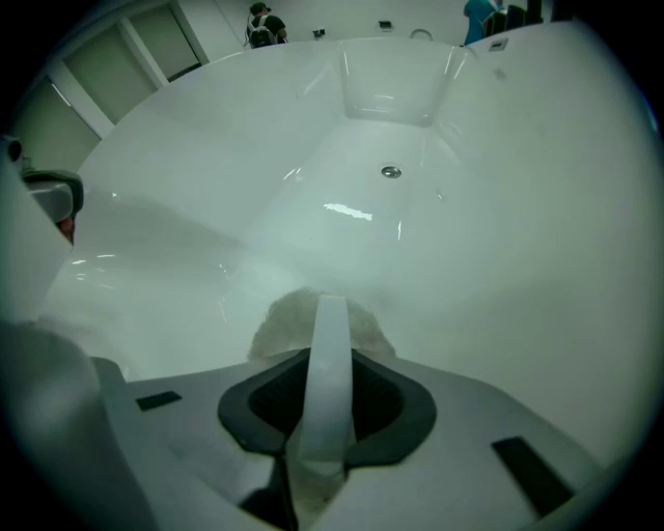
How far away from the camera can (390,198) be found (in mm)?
401

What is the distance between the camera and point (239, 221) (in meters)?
0.42

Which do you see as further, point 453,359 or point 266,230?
point 266,230

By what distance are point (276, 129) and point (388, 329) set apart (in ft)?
2.41

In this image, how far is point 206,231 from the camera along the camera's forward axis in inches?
14.62

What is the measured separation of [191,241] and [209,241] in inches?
2.03

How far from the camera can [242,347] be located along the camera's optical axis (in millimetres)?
290

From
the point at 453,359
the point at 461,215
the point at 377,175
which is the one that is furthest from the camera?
the point at 377,175

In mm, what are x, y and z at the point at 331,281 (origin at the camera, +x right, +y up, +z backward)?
(-2, -22, -338)

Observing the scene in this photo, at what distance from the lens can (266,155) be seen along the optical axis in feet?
1.48

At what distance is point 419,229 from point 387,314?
221 mm

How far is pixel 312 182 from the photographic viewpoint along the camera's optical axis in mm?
469

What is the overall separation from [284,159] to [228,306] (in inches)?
20.92

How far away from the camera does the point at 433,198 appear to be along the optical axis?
377mm

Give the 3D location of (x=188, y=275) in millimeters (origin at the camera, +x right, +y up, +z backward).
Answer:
(-385, -11, -333)

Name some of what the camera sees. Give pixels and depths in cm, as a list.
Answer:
- drain (389, 172): 44.1 cm

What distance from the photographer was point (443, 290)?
0.29 m

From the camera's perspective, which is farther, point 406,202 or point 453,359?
point 406,202
